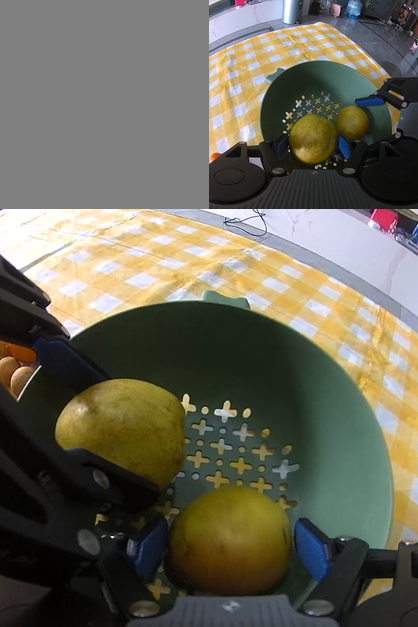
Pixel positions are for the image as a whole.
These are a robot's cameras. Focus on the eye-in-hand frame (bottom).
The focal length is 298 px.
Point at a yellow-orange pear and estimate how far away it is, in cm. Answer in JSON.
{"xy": [230, 537], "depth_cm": 11.9}
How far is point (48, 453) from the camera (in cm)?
6.5
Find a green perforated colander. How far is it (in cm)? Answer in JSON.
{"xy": [315, 376], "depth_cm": 18.3}
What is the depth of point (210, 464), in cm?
21.2
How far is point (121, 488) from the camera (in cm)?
10.3
